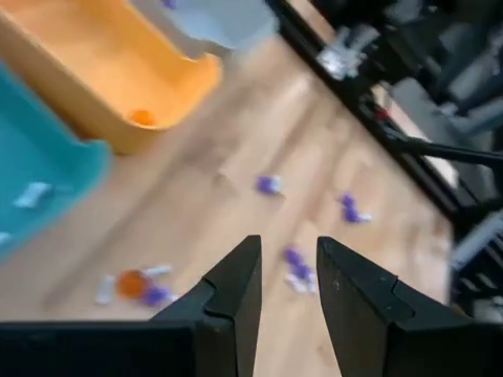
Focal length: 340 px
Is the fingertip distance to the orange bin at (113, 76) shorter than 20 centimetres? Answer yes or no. no
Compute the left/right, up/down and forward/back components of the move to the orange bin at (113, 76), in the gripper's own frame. left 17.2 centimetres, up 4.8 centimetres, forward 29.6 centimetres
